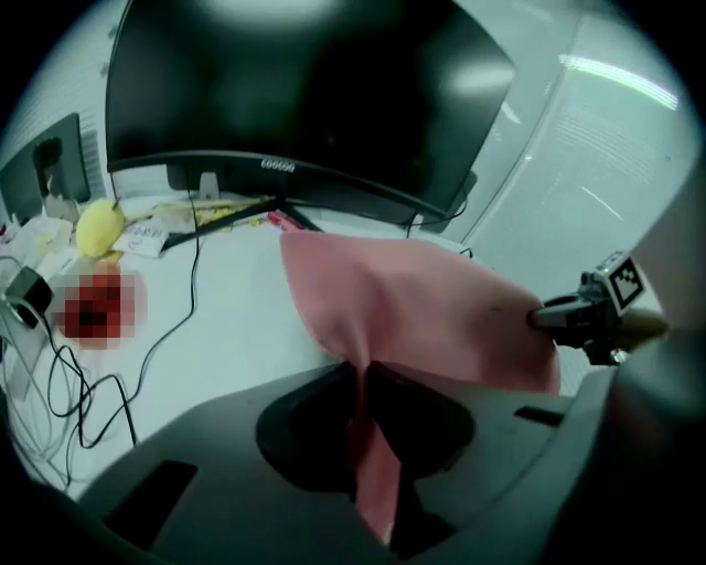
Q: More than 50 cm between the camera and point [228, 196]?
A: no
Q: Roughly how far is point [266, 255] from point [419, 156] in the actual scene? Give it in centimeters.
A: 27.7 cm
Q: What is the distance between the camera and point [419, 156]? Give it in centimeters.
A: 21.2 cm
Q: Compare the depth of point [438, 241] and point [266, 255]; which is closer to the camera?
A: point [266, 255]
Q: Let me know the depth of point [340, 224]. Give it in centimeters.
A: 36.7 cm
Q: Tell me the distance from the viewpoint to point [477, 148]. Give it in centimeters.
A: 20.9 cm
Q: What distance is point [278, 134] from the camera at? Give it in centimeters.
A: 15.6 cm
